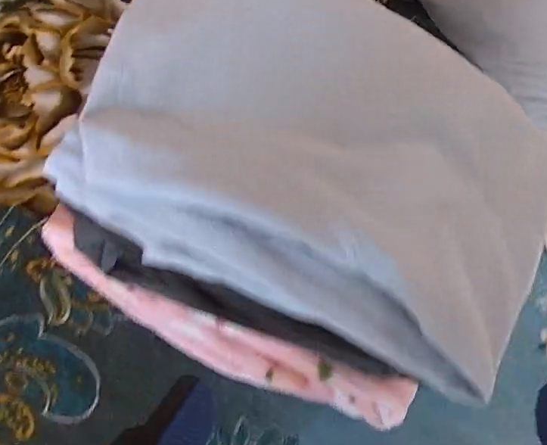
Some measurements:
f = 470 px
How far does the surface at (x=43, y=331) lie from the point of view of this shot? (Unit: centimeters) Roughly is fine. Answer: 32cm
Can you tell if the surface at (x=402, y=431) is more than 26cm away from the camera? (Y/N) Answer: Y
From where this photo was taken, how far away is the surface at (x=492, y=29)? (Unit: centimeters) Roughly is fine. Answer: 44cm
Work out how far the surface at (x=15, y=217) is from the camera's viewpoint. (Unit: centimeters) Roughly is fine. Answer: 33cm
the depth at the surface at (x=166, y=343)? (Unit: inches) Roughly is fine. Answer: 13in
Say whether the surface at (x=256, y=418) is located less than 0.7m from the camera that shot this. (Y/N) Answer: Y
